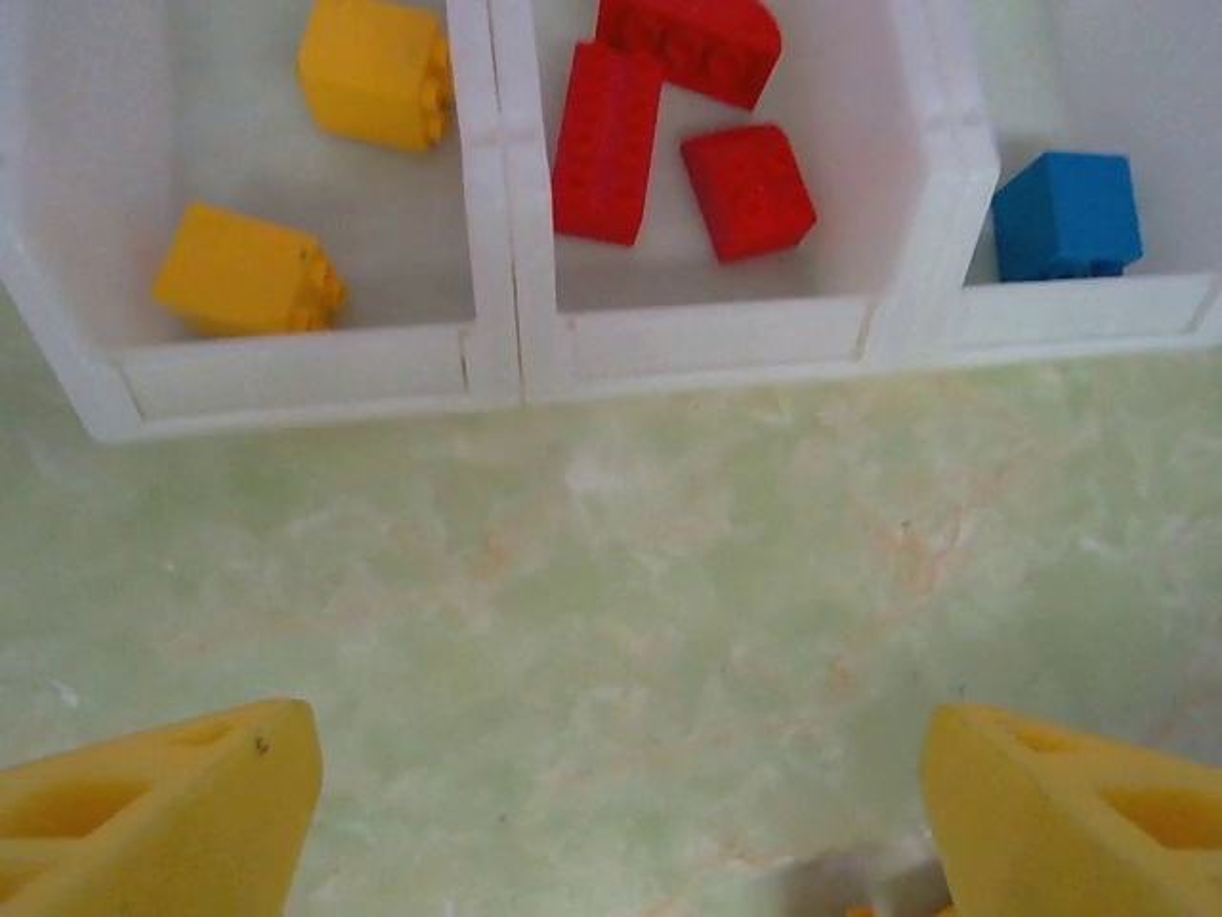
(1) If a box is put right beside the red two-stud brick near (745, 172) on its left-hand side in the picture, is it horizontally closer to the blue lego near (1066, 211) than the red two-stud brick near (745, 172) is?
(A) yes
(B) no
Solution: B
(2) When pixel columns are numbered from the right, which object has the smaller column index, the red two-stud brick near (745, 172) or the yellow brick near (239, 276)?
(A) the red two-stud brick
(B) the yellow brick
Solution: A
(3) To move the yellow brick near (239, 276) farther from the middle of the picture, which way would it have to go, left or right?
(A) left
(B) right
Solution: A
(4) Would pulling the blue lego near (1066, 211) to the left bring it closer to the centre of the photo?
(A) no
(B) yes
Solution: B
